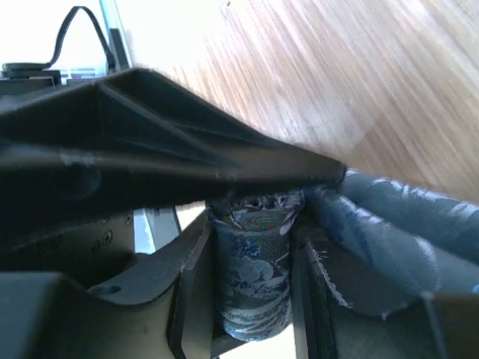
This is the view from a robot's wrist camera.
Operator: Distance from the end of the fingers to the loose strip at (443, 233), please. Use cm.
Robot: around 7.4 centimeters
